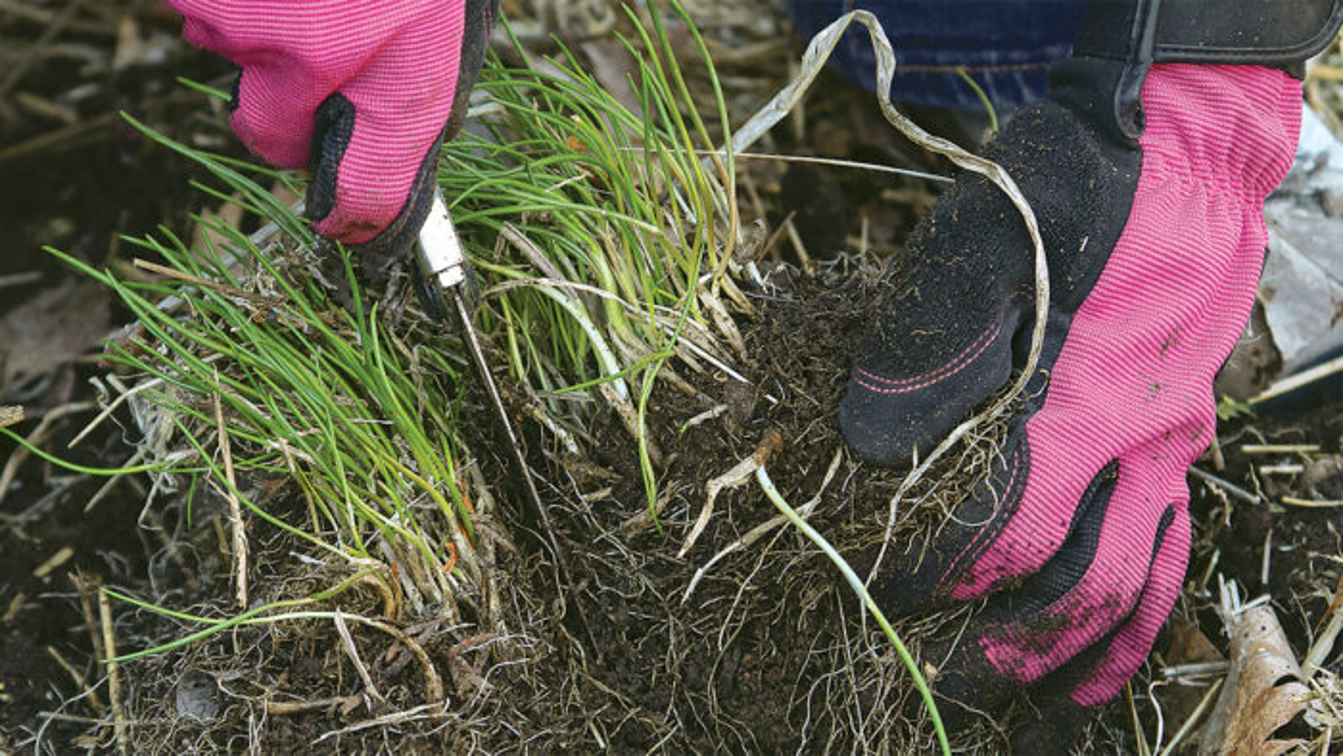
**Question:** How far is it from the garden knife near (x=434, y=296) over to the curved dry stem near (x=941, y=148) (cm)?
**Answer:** 13.5 cm.

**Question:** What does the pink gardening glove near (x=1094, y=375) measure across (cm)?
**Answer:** 8.8 cm.

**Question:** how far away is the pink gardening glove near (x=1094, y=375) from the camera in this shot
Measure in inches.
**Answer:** 17.2 in.

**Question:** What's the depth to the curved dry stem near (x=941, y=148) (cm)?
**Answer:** 42.8 cm.

